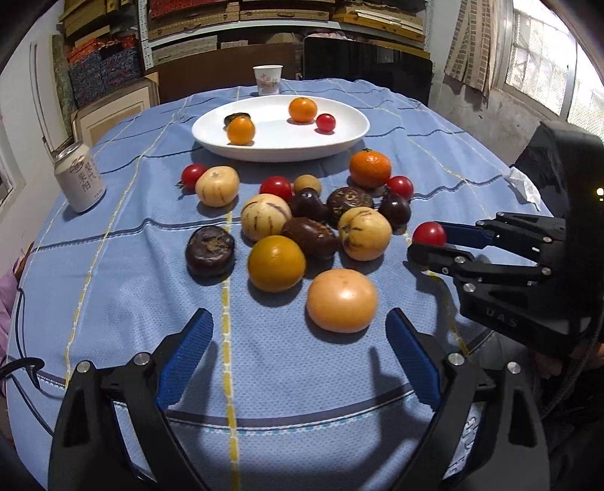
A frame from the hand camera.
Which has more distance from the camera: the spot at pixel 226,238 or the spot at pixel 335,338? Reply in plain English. Of the spot at pixel 335,338 and the spot at pixel 226,238, the camera is farther from the spot at pixel 226,238.
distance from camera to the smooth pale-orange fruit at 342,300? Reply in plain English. The camera sees the smooth pale-orange fruit at 342,300 at a depth of 125 mm.
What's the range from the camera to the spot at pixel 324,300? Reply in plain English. The spot at pixel 324,300 lies at roughly 127 mm from the camera.
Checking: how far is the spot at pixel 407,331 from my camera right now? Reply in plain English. The z-distance from the camera to the spot at pixel 407,331 is 88 mm.
